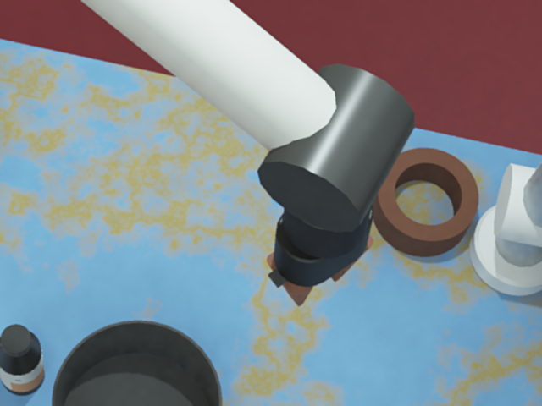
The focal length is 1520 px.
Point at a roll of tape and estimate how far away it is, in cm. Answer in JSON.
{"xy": [439, 175], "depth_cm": 172.0}
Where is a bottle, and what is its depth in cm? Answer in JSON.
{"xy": [20, 360], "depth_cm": 151.3}
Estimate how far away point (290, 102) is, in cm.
111.9
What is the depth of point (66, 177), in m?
1.707
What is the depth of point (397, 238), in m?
1.683
